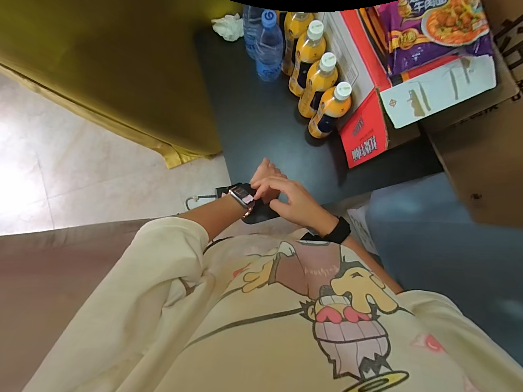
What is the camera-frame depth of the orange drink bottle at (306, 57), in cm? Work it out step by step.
Opposite edges: (323, 24), (289, 89)
Physical size parallel to the image plane ≈ 17.4 cm
Size in the image = √((323 - 289)² + (89 - 24)²) = 73 px
Focal length ≈ 230 px
Depth = focal length · physical size / size in the image = 230 · 17.4 / 73 = 54.8 cm
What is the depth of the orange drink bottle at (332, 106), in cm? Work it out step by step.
Opposite edges: (350, 84), (310, 135)
Physical size parallel to the image plane ≈ 15.4 cm
Size in the image = √((350 - 310)² + (135 - 84)²) = 65 px
Depth = focal length · physical size / size in the image = 230 · 15.4 / 65 = 54.5 cm
